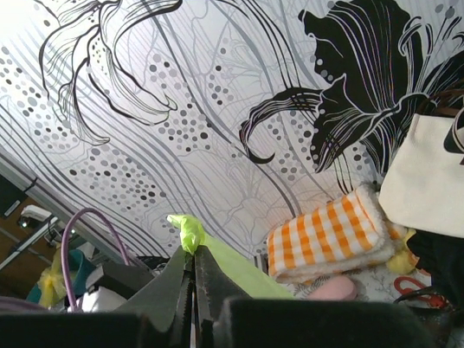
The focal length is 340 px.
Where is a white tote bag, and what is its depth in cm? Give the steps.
Position in the image: (424, 188)
Opposite edges: (423, 115), (423, 229)
Size in pixels = 229 − 115 = 114 px
True size ≈ 21.0 cm
Depth = focal length × true size / size in pixels = 340 × 21.0 / 114 = 62.6 cm
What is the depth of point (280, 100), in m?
0.638
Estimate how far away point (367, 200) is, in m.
0.700
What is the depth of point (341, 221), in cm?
71.8
